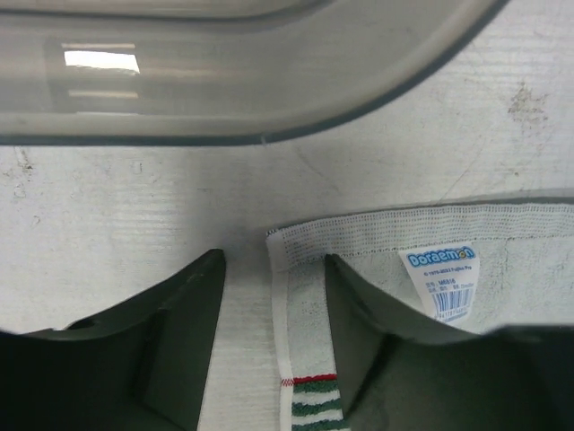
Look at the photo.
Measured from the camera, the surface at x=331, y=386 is 0.189 metres away.
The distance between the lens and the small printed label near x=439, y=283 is 0.163 metres.
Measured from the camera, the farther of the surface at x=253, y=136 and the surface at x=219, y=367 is the surface at x=219, y=367.
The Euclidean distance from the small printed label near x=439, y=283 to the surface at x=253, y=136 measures 0.108 metres.
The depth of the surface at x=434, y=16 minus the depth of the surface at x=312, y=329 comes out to -0.050 metres.
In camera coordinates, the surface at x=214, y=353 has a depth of 0.173 metres.
